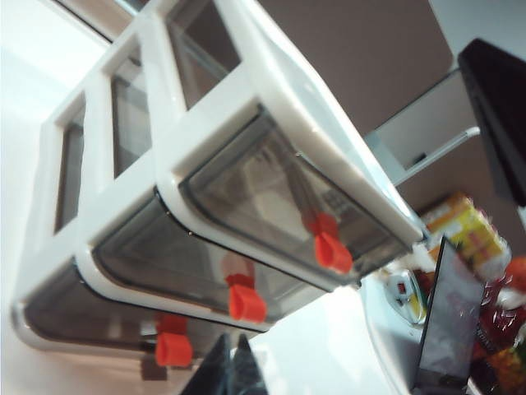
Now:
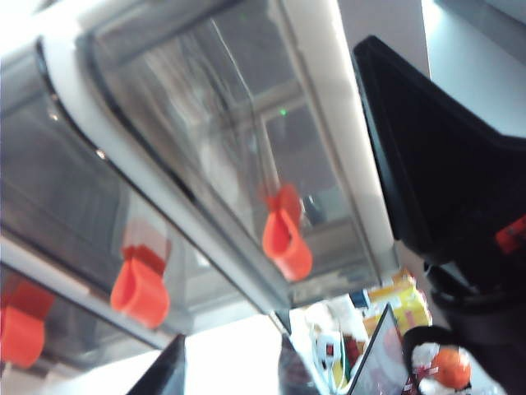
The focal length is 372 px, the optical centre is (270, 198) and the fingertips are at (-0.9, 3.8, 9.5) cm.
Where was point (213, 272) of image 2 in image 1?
[286, 276]
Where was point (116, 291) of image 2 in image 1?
[231, 309]
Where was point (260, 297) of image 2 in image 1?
[326, 283]
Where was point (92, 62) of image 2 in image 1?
[188, 191]
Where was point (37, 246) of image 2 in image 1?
[170, 293]
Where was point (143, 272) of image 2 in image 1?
[243, 291]
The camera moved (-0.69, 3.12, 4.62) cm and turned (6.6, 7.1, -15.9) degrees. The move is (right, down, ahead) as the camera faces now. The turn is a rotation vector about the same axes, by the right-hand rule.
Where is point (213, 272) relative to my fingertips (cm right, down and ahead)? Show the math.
In image 1: (286, 276)
Lens distortion: small
Corrected for the turn = (286, 276) rotated by (-6.6, -7.1, 15.9) degrees = (211, 317)
Shift in y = 317 - 272 = 45 px
Pixels from centre = 317 - 198 = 119 px
Depth = (focal length · move down - pixels from centre · move ahead) / shift = (372 · 3.12 - 119 · 4.62) / 45 = (1160.64 - 549.78) / 45 = 610.86 / 45 = 13.6 cm
Right of the camera = (x - centre x) · depth / focal length = (213 - 270) · 13.6 / 372 = -2.1 cm
Down from the camera = (y - centre y) · depth / focal length = (272 - 198) · 13.6 / 372 = 2.7 cm
Offset = (right, down, depth) - fingertips = (-2.1, 2.7, 13.6) - (-0.9, 3.8, 9.5) = (-1.2, -1.1, 4.1) cm
Between the fingers? no
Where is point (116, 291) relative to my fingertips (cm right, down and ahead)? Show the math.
In image 1: (231, 309)
Lens distortion: small
Corrected for the turn = (231, 309) rotated by (-6.6, -7.1, 15.9) degrees = (144, 338)
Shift in y = 338 - 291 = 47 px
Pixels from centre = 338 - 198 = 140 px
Depth = (focal length · move down - pixels from centre · move ahead) / shift = (372 · 3.12 - 140 · 4.62) / 47 = (1160.64 - 646.8) / 47 = 513.84 / 47 = 10.9 cm
Right of the camera = (x - centre x) · depth / focal length = (116 - 270) · 10.9 / 372 = -4.5 cm
Down from the camera = (y - centre y) · depth / focal length = (291 - 198) · 10.9 / 372 = 2.7 cm
Offset = (right, down, depth) - fingertips = (-4.5, 2.7, 10.9) - (-0.9, 3.8, 9.5) = (-3.6, -1.1, 1.4) cm
Between the fingers? no
